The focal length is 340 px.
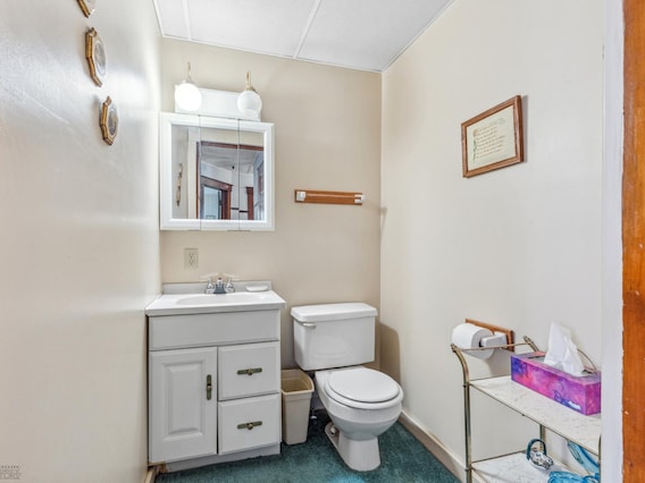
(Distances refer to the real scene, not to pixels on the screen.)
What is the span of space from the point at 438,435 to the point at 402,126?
181 cm

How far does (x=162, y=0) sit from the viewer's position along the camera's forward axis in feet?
5.66

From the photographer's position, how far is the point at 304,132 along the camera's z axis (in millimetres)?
2277

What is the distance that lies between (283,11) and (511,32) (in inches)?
44.1

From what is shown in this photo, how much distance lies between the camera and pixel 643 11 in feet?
1.42

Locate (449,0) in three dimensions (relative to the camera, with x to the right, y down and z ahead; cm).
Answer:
(63, -121, 171)

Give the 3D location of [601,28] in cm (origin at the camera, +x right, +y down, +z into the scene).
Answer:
(88, -67, 108)

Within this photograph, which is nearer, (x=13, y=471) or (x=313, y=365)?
(x=13, y=471)

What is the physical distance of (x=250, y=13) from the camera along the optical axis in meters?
1.81

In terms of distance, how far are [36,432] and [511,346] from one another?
4.74 feet

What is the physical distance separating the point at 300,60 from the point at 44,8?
1.85m

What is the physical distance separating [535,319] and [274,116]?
1.83m

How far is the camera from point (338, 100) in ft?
7.72

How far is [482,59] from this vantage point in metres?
1.56

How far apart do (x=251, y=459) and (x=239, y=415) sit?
0.93ft

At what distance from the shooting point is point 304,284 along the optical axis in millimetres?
2272

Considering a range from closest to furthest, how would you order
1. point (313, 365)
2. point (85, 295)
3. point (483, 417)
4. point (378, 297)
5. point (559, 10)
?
point (85, 295)
point (559, 10)
point (483, 417)
point (313, 365)
point (378, 297)

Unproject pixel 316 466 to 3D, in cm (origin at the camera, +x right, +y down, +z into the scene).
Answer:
(-3, 115, 173)

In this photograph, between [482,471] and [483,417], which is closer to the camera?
[482,471]

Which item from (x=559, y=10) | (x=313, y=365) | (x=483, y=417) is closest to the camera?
(x=559, y=10)

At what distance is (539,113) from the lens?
1.29 metres

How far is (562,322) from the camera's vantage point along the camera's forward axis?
1.21 meters
